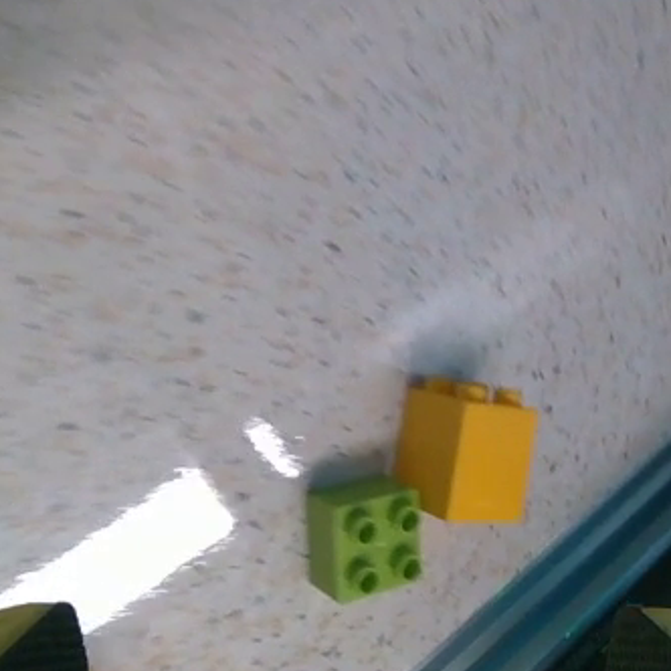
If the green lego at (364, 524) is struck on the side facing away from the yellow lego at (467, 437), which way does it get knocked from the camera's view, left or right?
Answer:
right
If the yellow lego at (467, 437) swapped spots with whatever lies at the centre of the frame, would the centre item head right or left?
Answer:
right
